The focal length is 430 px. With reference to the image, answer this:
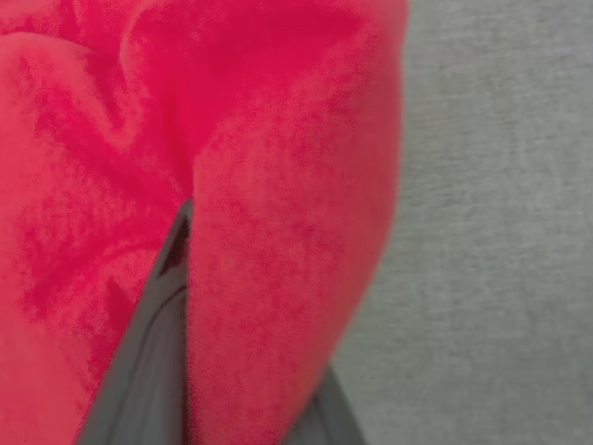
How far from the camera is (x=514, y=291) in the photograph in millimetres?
151

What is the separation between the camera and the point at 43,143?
109mm

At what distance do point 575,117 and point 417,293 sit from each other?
7.4 centimetres

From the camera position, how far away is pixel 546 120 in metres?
0.148

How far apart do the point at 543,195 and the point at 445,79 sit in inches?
1.86

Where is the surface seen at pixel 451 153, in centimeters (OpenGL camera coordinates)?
(4.9, 2.3, -14.8)

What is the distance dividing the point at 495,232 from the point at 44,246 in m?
0.138

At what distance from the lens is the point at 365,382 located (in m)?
0.153

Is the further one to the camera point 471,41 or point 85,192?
point 471,41

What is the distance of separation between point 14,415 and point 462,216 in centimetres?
15.3

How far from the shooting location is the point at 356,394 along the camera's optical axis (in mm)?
153

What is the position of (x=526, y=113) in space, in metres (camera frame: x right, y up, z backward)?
(0.072, 0.035, -0.148)

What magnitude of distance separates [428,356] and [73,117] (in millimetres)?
133

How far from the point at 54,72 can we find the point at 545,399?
0.181m

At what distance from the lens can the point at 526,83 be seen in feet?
0.483

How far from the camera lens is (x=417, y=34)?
0.146m

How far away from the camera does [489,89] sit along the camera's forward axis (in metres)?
0.147

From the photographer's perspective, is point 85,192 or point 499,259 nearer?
point 85,192

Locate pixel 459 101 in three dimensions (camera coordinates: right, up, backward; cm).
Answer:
(5.2, 3.9, -14.7)

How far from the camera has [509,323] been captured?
0.152 metres
